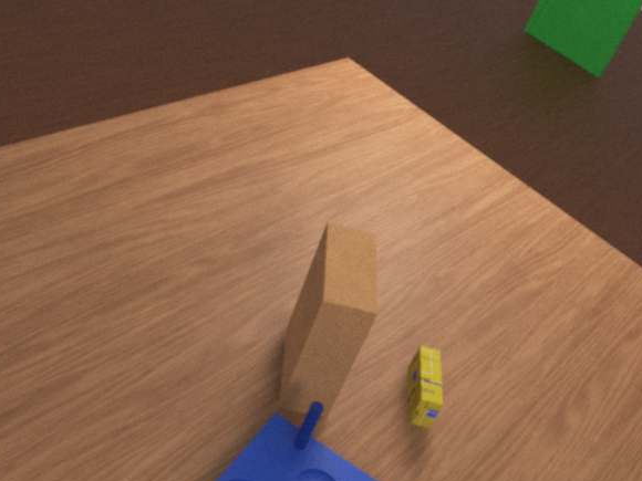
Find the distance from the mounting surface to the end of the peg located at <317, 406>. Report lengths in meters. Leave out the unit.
0.054
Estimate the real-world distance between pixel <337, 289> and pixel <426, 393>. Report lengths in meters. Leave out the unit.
0.159
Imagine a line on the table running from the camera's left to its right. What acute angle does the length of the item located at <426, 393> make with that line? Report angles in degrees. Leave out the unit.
85
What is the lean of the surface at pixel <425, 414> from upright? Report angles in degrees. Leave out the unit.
0
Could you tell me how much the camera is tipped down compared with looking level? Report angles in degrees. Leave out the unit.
38
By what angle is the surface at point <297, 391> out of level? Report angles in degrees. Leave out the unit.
90
